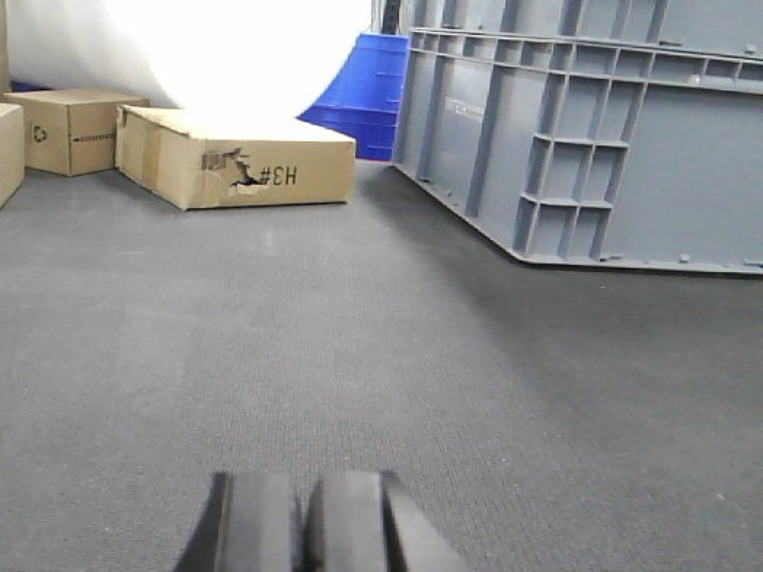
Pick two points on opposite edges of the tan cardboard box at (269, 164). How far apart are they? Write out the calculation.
Actual size ≈ 32.6 cm
Opposite edges: (116, 155), (353, 169)
Apparent size = sqrt((353 - 116)^2 + (169 - 155)^2) = 237 px
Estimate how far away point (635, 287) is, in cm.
72.5
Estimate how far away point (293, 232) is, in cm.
81.1
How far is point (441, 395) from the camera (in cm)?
48.1
